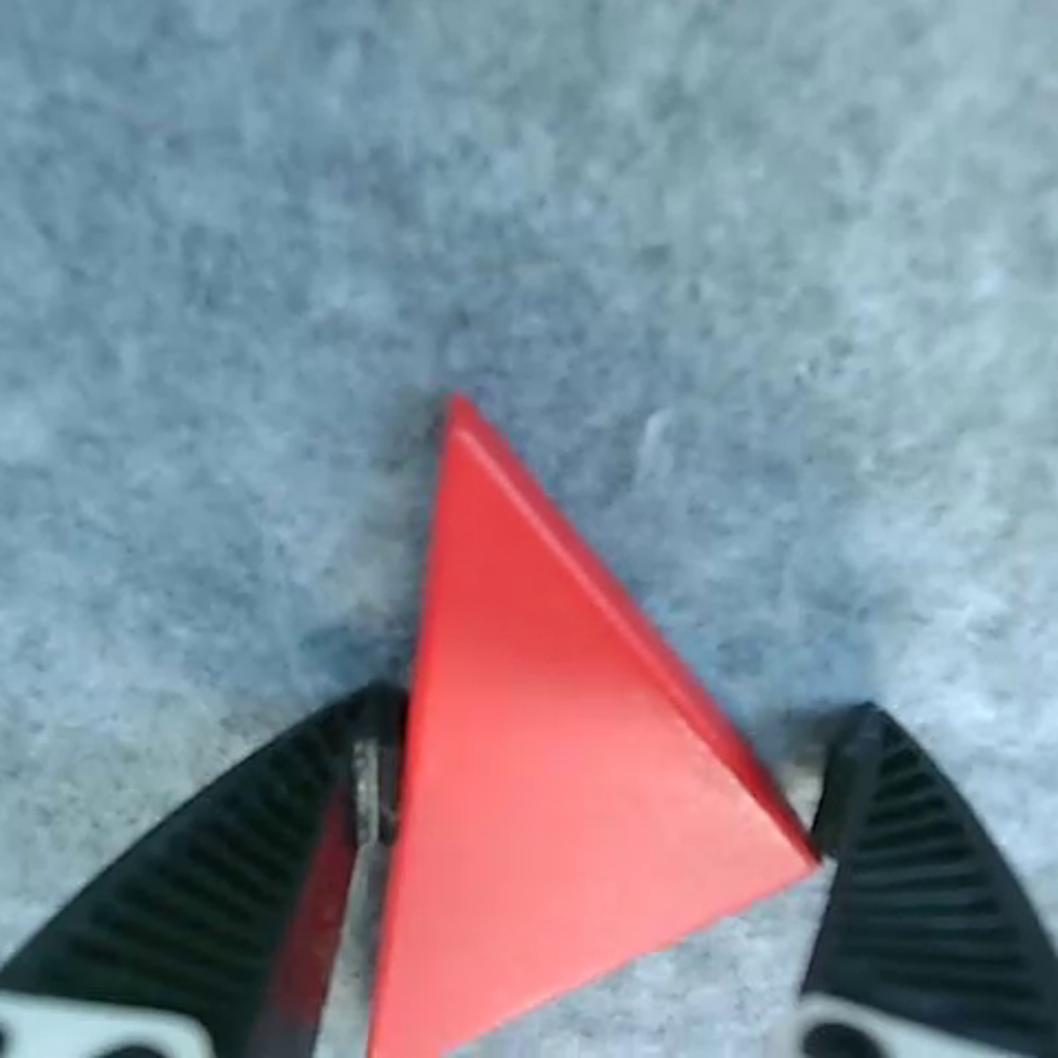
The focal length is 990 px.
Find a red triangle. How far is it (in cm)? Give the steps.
Pixel: (594, 816)
Endpoints: (410, 726), (762, 770)
Size in pixels = sqrt((762 - 410)^2 + (770 - 726)^2) = 355 px
Real size ≈ 3.9 cm
Depth = focal length * real size / size in pixels = 990 * 3.9 / 355 = 10.9 cm
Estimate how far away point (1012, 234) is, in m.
0.092
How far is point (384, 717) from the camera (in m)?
0.109
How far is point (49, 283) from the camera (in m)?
0.097
